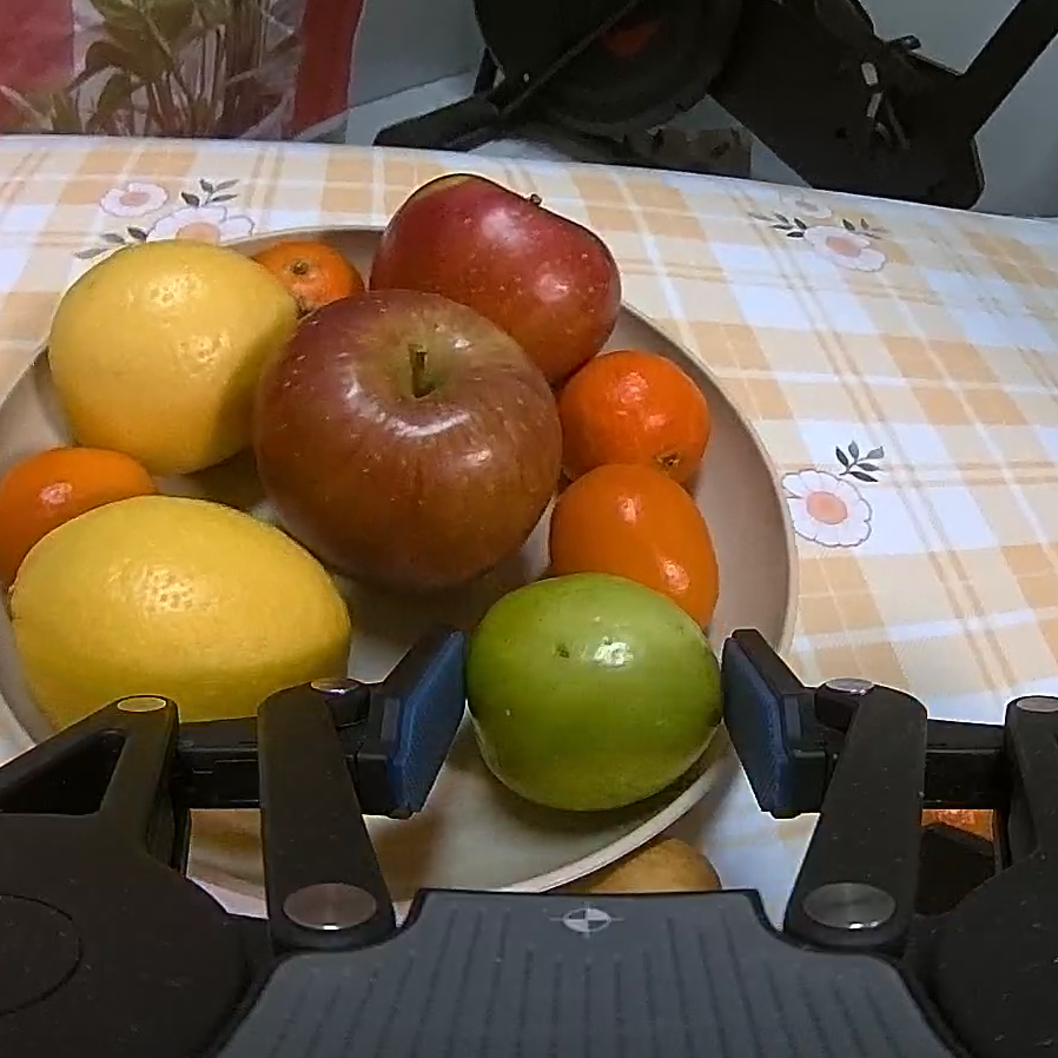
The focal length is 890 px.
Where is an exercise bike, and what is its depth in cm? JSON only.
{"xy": [616, 5], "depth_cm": 115.7}
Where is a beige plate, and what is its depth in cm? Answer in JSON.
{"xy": [473, 839], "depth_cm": 15.4}
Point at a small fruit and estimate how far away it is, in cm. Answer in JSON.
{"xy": [47, 488], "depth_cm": 15.7}
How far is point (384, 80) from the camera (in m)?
1.385
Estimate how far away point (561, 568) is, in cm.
19.3
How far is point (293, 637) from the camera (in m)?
0.141
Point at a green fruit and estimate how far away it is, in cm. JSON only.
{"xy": [590, 674], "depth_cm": 13.5}
